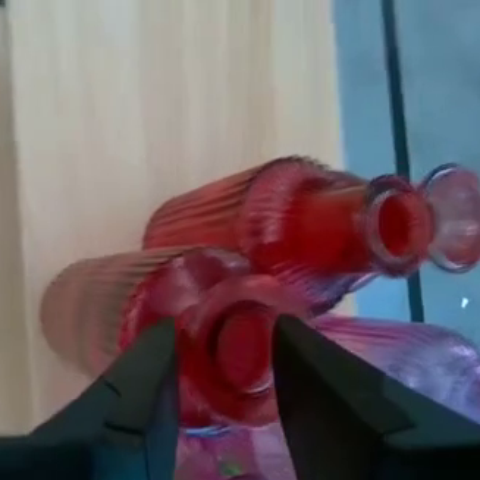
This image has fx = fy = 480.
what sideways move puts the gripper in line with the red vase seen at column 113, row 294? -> Left 1.1 in.
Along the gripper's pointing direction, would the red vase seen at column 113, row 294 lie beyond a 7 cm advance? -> No.
